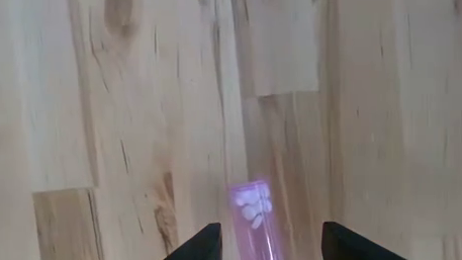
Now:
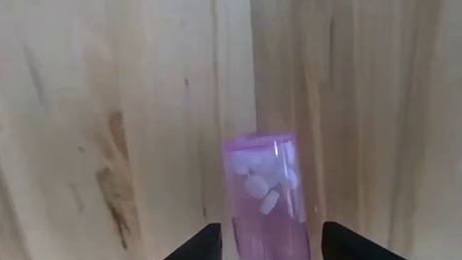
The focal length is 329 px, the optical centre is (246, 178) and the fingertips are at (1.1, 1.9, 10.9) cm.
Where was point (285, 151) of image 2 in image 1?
[262, 189]
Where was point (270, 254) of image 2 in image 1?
[259, 251]
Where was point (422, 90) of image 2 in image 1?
[338, 154]
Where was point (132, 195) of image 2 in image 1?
[175, 223]
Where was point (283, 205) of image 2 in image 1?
[265, 222]
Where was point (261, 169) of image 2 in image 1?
[251, 201]
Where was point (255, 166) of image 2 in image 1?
[247, 200]
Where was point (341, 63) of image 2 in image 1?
[292, 142]
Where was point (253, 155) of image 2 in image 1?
[245, 193]
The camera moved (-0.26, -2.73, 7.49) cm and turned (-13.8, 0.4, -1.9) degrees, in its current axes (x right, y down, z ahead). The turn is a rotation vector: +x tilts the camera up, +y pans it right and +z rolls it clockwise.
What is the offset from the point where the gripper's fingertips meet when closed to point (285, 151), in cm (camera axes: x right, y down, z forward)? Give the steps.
In image 1: (262, 189)
Lens distortion: small
Without the rotation = (262, 189) rotated by (13.8, -0.4, 1.9) degrees = (261, 109)
Disparity in y = 109 - 151 = -42 px
Pixels from centre = 109 - 178 = -69 px
Depth = (focal length * move down - pixels from centre * move ahead) / disparity = (329 * (-2.73) - (-69) * 7.49) / (-42) = (-898.17 - (-516.81)) / (-42) = -381.36 / (-42) = 9.1 cm
Right of the camera = (x - centre x) * depth / focal length = (285 - 246) * 9.1 / 329 = 1.1 cm
Down from the camera = (y - centre y) * depth / focal length = (151 - 178) * 9.1 / 329 = -0.7 cm
Offset = (right, down, depth) - fingertips = (1.1, -0.7, 9.1) - (1.1, 1.9, 10.9) = (0.0, -2.6, -1.8) cm
Would closing now pinch that exact spot? no
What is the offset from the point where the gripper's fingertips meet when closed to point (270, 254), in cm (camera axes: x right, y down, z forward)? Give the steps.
In image 1: (259, 251)
Lens distortion: small
Without the rotation = (259, 251) rotated by (13.8, -0.4, 1.9) degrees = (255, 171)
Disparity in y = 171 - 254 = -83 px
Pixels from centre = 171 - 178 = -7 px
Depth = (focal length * move down - pixels from centre * move ahead) / disparity = (329 * (-2.73) - (-7) * 7.49) / (-83) = (-898.17 - (-52.43)) / (-83) = -845.74 / (-83) = 10.2 cm
Right of the camera = (x - centre x) * depth / focal length = (270 - 246) * 10.2 / 329 = 0.7 cm
Down from the camera = (y - centre y) * depth / focal length = (254 - 178) * 10.2 / 329 = 2.4 cm
Offset = (right, down, depth) - fingertips = (0.7, 2.4, 10.2) - (1.1, 1.9, 10.9) = (-0.4, 0.5, -0.7) cm
Would closing now pinch that exact spot? yes
